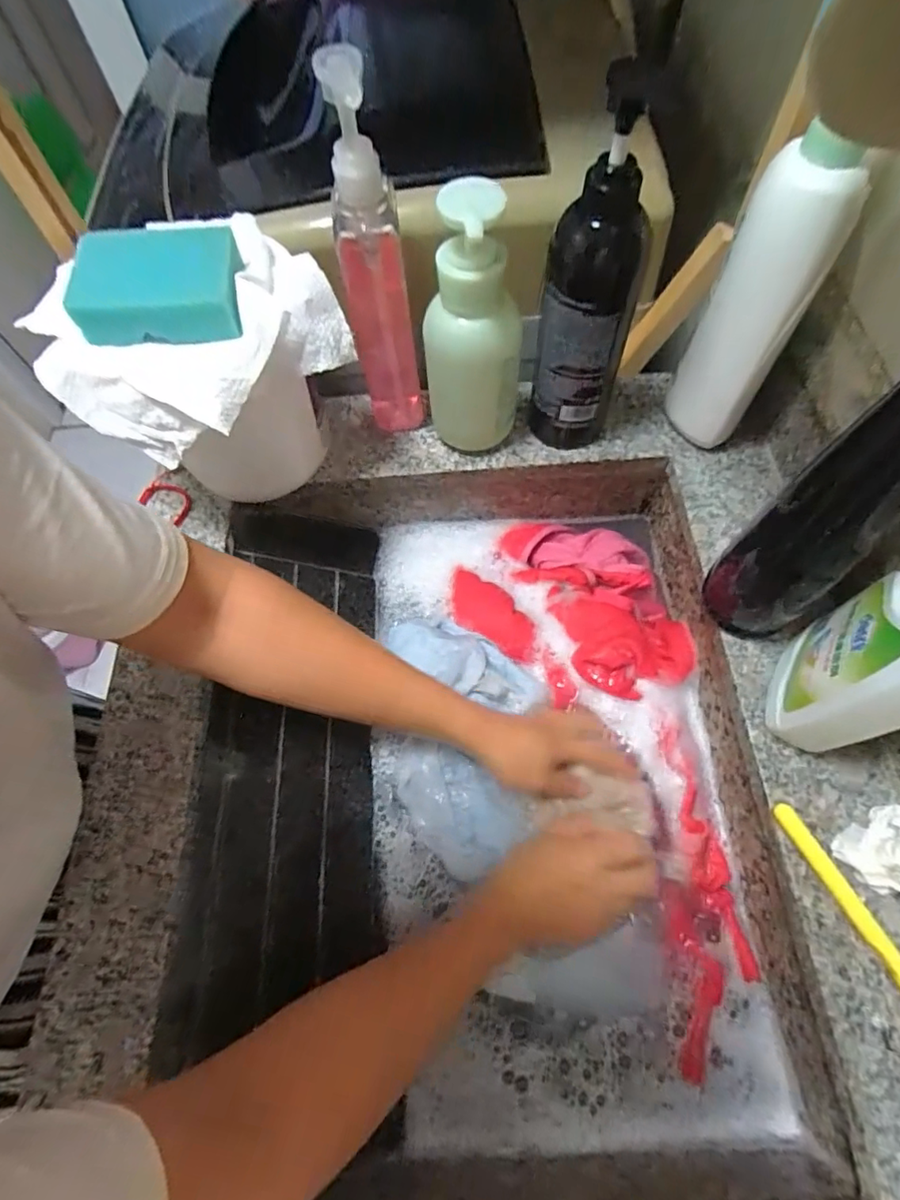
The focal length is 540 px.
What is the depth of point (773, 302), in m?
0.376
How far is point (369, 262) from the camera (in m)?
0.390
